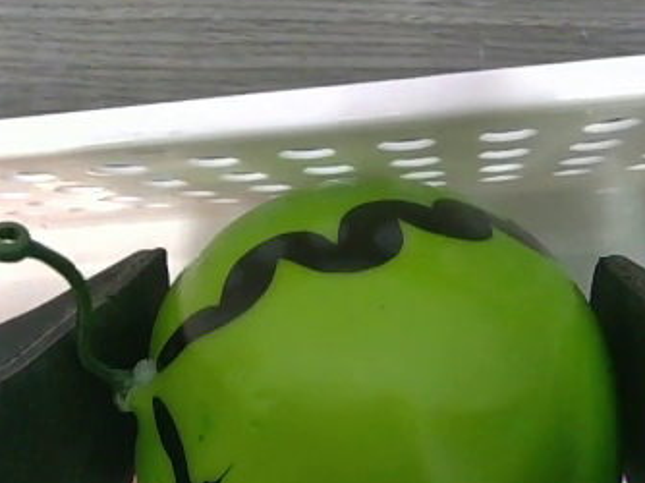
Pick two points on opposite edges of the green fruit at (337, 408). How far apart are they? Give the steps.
Physical size: about 6.9 cm
Opposite edges: (130, 408), (613, 408)
Size in the image = 613 - 130 = 483 px
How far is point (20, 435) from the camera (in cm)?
9.0
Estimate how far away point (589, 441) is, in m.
0.102
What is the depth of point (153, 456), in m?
0.103
